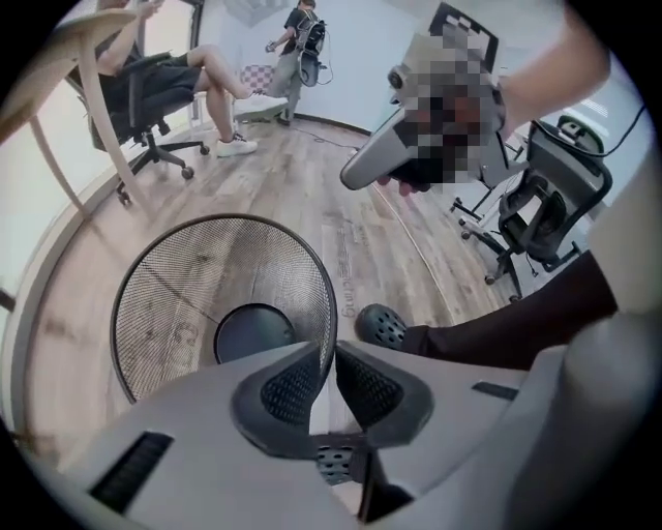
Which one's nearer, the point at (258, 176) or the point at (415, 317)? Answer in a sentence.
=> It looks like the point at (415, 317) is nearer.
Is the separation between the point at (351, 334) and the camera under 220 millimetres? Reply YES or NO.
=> NO
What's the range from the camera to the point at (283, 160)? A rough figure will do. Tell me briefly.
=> About 898 millimetres from the camera.
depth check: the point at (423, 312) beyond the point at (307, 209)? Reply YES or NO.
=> NO
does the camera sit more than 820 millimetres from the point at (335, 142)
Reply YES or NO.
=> YES
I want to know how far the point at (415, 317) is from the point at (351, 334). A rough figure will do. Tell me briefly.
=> Around 246 millimetres.
